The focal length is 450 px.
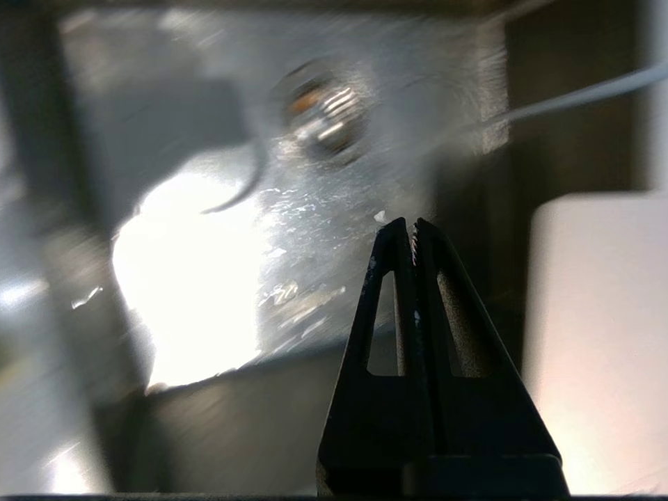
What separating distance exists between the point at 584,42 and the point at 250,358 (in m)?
0.485

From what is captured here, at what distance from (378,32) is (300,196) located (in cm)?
21.6

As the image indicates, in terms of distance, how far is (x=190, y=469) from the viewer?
383mm

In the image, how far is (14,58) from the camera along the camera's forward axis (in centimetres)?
42.4

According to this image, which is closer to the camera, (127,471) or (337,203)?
(127,471)

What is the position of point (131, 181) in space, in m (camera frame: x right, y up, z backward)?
(-0.196, 0.067, -0.462)

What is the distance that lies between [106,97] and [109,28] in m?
0.064

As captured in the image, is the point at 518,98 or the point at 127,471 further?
the point at 518,98

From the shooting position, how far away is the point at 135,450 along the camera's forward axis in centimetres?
41.3

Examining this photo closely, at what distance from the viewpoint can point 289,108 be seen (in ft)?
1.657

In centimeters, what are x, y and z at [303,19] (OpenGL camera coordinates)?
(-3.3, 25.2, -50.4)

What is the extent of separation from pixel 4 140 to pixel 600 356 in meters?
0.561

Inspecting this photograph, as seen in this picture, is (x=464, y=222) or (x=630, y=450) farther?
(x=464, y=222)

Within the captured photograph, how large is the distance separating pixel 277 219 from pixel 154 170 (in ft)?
0.430

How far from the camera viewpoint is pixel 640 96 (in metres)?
0.404

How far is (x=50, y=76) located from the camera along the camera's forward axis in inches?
17.23

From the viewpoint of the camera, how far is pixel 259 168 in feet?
1.634

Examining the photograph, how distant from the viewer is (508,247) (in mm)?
579

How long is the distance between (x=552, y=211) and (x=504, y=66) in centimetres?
25.6

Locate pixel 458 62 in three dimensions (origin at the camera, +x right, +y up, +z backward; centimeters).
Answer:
(15.8, 23.8, -56.6)

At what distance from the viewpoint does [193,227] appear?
481 millimetres
